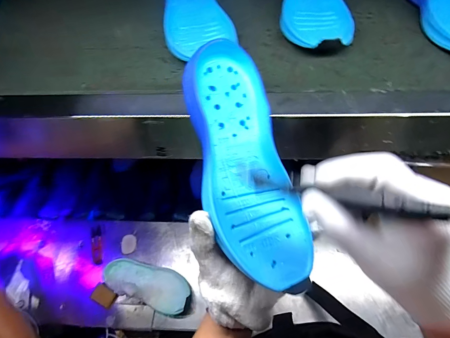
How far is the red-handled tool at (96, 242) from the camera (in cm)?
67.1
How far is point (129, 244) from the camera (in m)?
0.663
